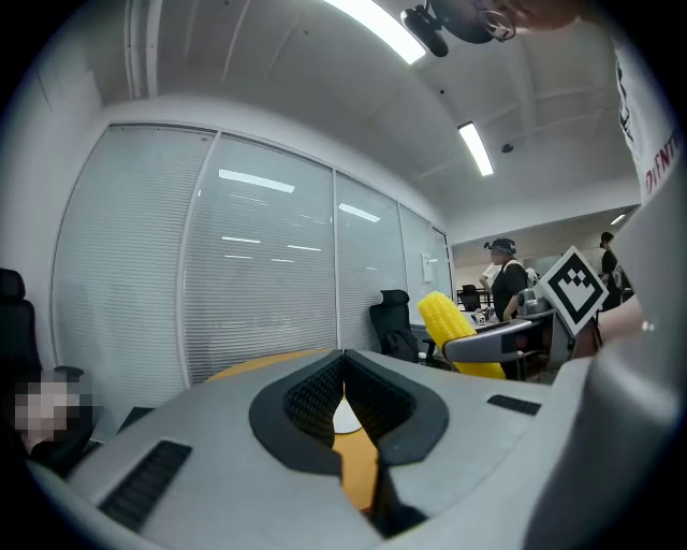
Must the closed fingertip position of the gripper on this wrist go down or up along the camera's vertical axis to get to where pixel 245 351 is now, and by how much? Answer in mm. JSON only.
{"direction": "down", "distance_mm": 438}

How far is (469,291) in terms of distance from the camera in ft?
9.178

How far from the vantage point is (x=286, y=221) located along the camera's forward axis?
1.129 m

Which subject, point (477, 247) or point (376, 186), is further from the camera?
point (477, 247)

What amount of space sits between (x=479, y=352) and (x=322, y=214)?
1363mm

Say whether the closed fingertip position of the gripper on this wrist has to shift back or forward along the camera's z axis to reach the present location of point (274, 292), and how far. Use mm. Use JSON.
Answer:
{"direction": "forward", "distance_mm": 914}

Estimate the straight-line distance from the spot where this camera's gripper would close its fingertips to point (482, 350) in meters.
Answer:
0.147

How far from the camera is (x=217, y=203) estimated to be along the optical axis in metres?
0.850

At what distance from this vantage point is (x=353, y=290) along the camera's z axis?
1.410 m

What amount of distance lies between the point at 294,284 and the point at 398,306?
41.07 inches

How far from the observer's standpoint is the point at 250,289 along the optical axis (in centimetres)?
93.8

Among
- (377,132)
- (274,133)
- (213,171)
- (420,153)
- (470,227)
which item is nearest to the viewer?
(213,171)

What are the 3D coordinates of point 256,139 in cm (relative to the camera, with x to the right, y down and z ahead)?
(-71.0, -109.2, 100.1)

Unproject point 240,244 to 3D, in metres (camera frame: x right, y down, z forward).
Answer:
(-0.655, -0.183, 0.931)

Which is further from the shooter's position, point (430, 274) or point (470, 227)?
point (470, 227)

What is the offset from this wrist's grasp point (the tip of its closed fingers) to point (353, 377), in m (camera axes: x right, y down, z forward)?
(-0.001, 0.013, -0.017)

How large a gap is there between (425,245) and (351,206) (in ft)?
5.130

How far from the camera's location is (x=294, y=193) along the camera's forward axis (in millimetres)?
1191

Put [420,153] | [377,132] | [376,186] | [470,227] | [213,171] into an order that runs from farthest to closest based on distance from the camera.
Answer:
1. [470,227]
2. [420,153]
3. [377,132]
4. [376,186]
5. [213,171]

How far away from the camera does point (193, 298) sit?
731mm

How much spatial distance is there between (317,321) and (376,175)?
188.3cm

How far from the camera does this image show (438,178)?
2867 mm

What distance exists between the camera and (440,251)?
9.528 ft

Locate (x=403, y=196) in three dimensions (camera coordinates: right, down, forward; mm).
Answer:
(906, -1168, 2242)

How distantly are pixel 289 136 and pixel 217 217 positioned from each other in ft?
3.344

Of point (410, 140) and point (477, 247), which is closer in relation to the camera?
point (410, 140)

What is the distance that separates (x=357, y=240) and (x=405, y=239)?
0.878 m
